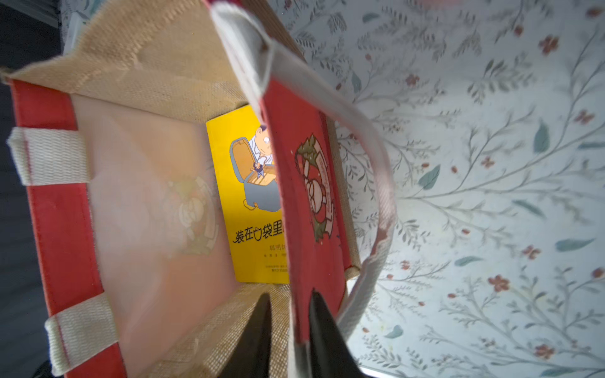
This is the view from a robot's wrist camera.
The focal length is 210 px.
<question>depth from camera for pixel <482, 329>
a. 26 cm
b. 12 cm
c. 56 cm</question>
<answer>a.</answer>
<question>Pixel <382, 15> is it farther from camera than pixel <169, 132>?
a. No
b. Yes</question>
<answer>b.</answer>
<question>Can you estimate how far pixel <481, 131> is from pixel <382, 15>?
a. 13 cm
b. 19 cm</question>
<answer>b.</answer>
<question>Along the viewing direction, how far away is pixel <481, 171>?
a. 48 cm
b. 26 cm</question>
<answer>b.</answer>
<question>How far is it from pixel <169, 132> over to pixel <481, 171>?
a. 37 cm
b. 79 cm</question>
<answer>a.</answer>
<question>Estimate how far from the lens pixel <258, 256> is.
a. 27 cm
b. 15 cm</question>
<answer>a.</answer>
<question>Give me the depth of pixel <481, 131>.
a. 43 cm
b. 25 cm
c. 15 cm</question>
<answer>b.</answer>
